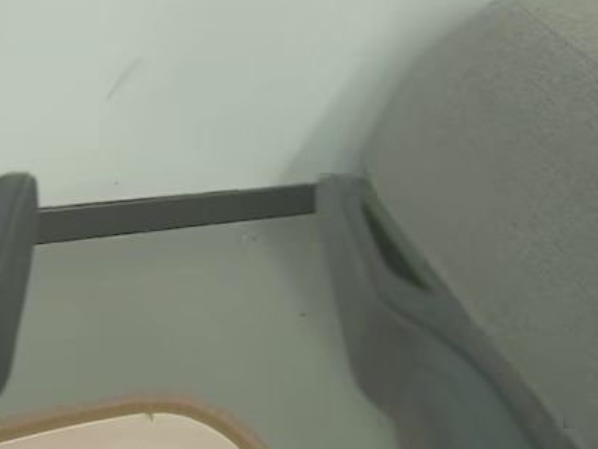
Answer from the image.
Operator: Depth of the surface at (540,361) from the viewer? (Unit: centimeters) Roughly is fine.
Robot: 59 cm
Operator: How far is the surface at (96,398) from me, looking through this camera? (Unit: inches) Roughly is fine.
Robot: 23 in
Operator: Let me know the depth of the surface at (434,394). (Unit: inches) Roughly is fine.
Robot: 3 in
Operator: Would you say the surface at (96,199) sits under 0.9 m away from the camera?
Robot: yes
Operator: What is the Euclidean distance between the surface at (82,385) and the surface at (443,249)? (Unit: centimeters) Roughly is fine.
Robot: 32 cm
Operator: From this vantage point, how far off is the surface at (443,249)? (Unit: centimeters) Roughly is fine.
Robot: 65 cm
